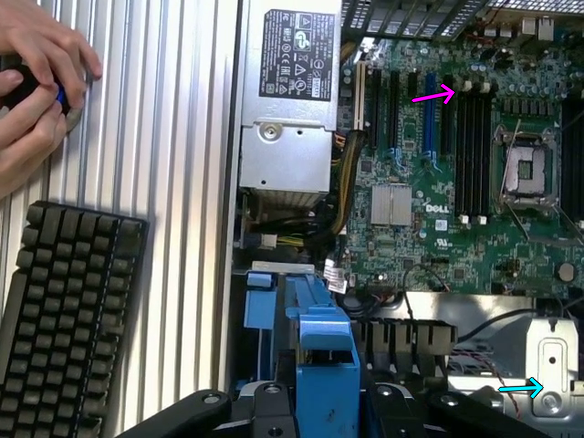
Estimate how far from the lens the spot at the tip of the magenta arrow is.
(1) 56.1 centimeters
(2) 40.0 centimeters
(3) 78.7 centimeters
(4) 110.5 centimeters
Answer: 2
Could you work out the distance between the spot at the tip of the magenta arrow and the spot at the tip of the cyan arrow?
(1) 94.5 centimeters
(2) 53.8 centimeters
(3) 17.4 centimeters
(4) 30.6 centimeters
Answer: 4
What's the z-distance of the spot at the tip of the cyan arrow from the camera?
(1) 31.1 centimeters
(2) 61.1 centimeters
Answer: 1
